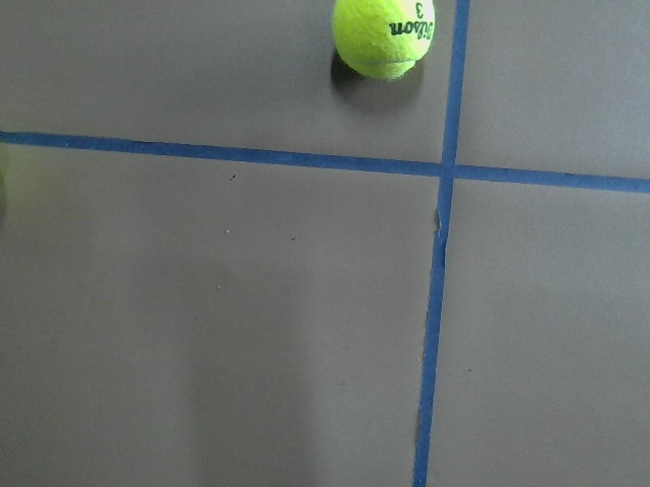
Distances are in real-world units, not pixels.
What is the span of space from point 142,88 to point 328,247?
0.608ft

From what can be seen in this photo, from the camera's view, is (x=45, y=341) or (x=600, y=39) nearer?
(x=600, y=39)

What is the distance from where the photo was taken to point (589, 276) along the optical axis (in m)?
0.348

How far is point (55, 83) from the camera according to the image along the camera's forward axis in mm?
359

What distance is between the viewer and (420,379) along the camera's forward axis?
354 mm

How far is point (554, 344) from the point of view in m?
0.350

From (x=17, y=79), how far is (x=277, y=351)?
11.40 inches

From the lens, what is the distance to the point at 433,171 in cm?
34.9

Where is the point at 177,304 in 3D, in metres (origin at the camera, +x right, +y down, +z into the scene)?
(-0.114, 0.048, 0.360)

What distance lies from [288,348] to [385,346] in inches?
2.88

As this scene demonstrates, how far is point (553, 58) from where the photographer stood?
34.4 centimetres

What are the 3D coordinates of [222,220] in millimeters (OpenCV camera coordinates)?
(-79, -16, 357)

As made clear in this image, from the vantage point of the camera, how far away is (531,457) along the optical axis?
353 mm

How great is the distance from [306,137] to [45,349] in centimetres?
26.1

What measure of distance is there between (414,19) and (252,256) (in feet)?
0.645

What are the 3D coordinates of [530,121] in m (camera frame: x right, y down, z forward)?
(0.151, -0.089, 0.346)

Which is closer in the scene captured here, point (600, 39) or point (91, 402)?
point (600, 39)

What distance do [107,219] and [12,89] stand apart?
0.408ft

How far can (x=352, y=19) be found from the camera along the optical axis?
0.291 metres

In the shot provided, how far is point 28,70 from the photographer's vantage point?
35.9 cm
